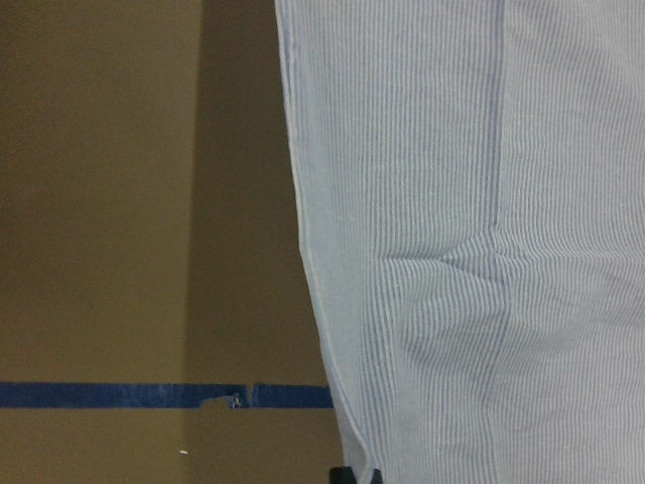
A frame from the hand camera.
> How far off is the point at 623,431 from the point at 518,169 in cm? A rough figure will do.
16 centimeters
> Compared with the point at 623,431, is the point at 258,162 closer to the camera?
yes
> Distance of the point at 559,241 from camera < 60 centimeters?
yes
